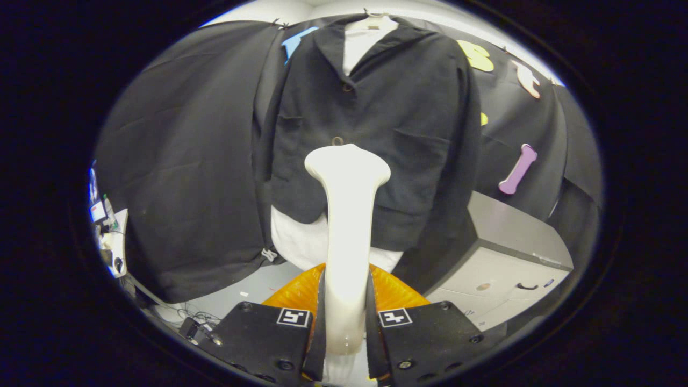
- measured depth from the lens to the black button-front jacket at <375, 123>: 263 millimetres.
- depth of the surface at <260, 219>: 1157 millimetres.
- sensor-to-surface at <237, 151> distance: 774 millimetres.
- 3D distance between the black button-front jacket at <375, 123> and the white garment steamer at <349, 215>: 207 millimetres.
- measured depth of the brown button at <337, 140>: 294 millimetres.
